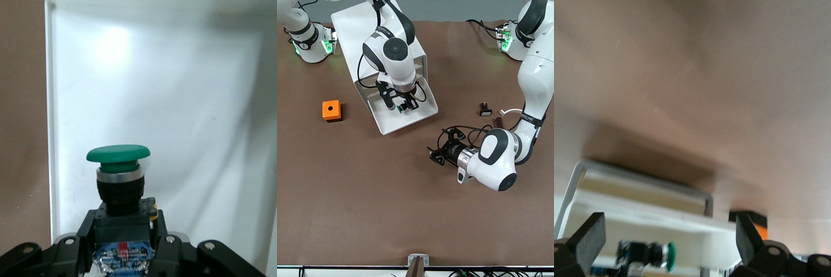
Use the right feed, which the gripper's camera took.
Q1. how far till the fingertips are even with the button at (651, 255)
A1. ~14.0 cm

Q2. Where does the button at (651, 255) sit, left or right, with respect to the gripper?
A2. Left

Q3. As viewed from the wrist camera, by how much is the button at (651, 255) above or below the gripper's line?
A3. 11.2 cm down

